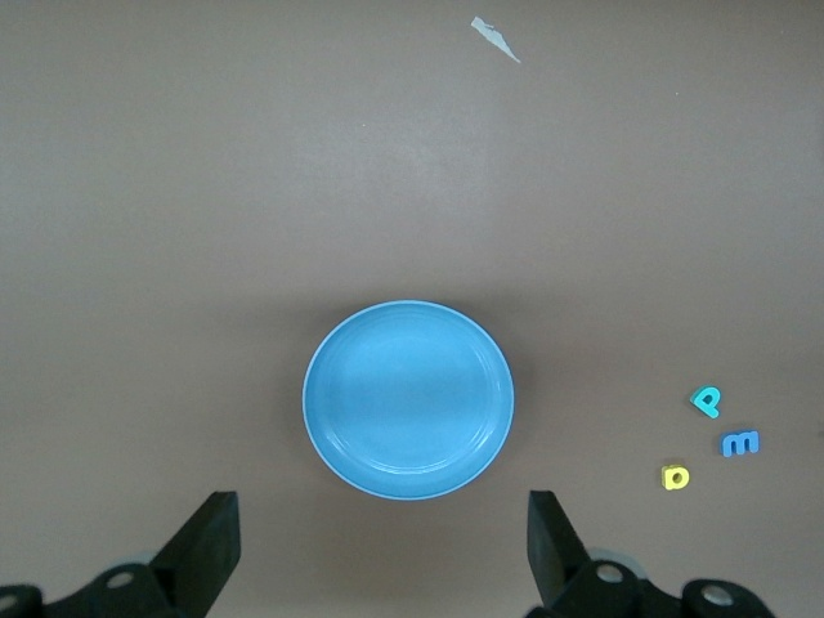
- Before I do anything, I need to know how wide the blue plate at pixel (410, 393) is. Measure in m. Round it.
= 0.20
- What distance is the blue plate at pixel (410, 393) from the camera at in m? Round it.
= 0.49
